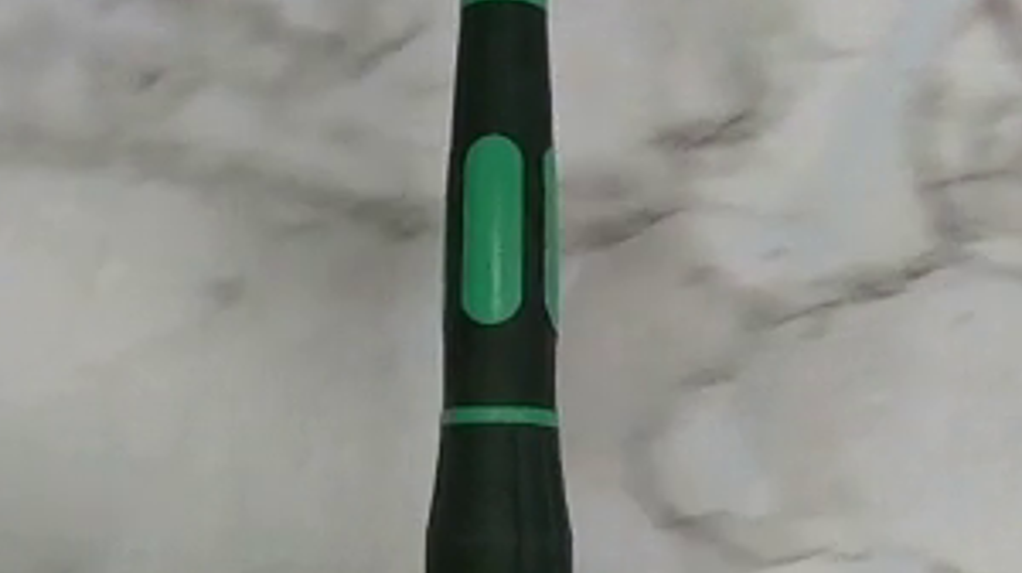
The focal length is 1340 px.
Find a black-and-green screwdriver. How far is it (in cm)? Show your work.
Location: (502, 540)
Endpoints: (444, 266), (556, 266)
Size in the image = 556 - 444 = 112 px
Actual size: about 1.2 cm
Depth = focal length * actual size / size in the image = 1340 * 1.2 / 112 = 14.4 cm
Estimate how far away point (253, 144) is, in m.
0.20
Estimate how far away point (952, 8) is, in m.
0.21
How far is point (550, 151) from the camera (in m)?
0.15
